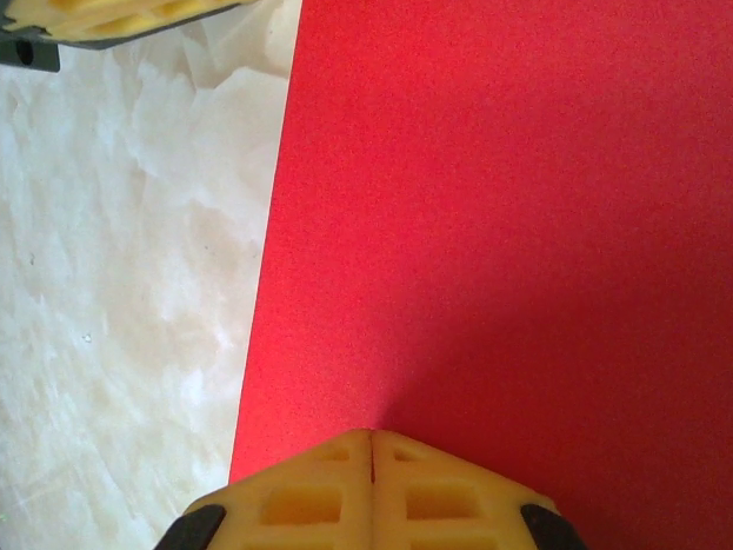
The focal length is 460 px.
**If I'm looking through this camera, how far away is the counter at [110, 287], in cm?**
15.9 cm.

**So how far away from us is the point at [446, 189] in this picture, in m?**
0.077 m.

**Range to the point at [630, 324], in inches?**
2.5 in.

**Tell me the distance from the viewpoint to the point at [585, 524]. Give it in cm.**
7.0 cm.

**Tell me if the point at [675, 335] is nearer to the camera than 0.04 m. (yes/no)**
No.

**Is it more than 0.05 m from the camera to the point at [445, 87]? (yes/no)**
Yes.

